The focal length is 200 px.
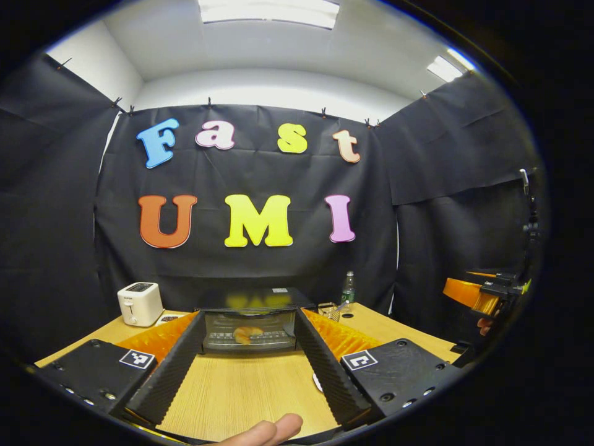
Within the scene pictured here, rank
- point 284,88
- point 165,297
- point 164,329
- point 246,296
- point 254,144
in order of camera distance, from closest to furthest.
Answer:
point 164,329 → point 246,296 → point 165,297 → point 254,144 → point 284,88

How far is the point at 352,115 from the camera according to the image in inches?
52.16

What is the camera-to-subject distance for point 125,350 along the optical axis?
0.147 ft

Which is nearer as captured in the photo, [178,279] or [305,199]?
[178,279]

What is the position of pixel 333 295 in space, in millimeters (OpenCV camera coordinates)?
(213, 441, 1002)

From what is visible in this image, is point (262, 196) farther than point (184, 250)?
Yes

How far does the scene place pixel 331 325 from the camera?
0.117 m

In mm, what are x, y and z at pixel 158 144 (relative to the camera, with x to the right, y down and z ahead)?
(-768, -536, 853)

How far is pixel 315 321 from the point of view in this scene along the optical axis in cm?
12.5

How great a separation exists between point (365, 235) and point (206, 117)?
126.9cm

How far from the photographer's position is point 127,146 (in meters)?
0.755

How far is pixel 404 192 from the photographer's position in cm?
114.0

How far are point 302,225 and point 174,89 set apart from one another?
1570 millimetres

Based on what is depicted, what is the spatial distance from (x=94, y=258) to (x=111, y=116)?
3.226 ft

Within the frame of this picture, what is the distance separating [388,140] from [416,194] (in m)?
0.508

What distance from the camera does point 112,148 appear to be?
68.5 cm

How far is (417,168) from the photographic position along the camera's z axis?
1061mm
